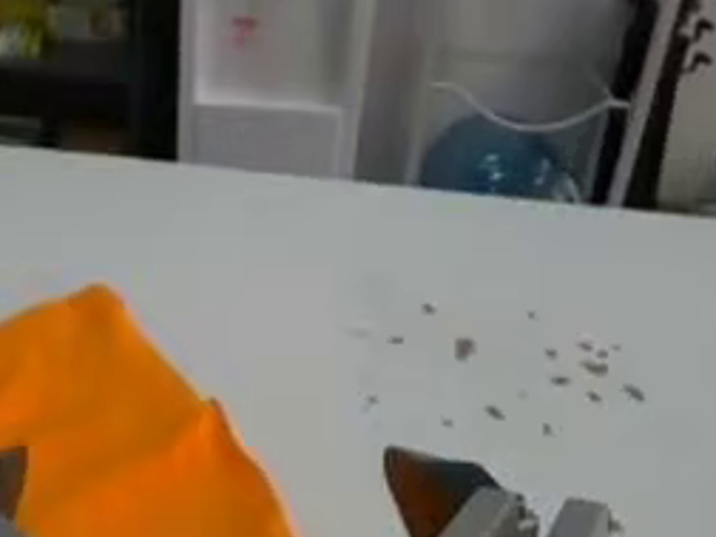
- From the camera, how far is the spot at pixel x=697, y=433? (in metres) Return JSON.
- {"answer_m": 0.405}
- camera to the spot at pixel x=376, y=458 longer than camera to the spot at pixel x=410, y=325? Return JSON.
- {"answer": false}
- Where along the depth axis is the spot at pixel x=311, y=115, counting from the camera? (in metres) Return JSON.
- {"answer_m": 1.499}
